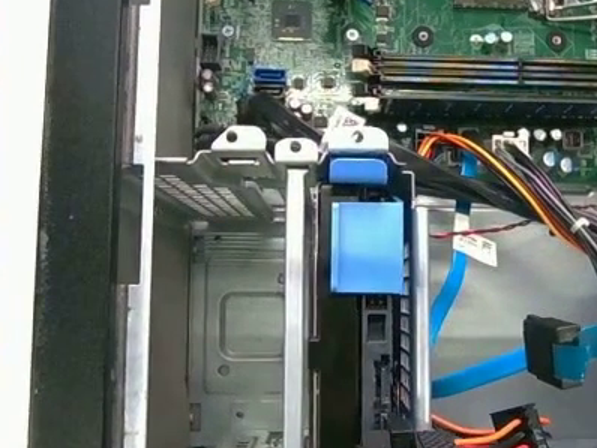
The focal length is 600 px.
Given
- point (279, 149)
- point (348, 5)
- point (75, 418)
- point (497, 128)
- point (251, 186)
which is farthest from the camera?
point (348, 5)

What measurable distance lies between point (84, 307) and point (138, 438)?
36 mm

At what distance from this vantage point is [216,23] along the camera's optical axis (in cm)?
32.5

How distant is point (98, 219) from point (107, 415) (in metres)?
0.049

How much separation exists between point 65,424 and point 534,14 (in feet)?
0.987

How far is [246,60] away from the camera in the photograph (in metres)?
0.323

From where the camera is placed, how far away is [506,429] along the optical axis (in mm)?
172

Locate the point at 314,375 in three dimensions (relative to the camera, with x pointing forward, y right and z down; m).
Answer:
(0.172, 0.005, 0.044)

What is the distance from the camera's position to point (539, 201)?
9.92 inches

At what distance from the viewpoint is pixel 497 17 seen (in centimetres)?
31.9

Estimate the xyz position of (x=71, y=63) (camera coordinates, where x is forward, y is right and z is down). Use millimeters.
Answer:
(161, -58, -42)

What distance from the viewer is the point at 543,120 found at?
1.007 ft

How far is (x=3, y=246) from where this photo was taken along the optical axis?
0.338 metres

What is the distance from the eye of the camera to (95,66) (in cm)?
16.1

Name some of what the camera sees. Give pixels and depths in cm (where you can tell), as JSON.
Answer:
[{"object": "blue data cable", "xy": [594, 343]}, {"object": "disk", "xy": [365, 375], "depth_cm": 17.1}]

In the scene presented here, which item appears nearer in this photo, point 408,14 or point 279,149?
point 279,149

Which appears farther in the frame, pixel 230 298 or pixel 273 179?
pixel 230 298

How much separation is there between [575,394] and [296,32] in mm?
250
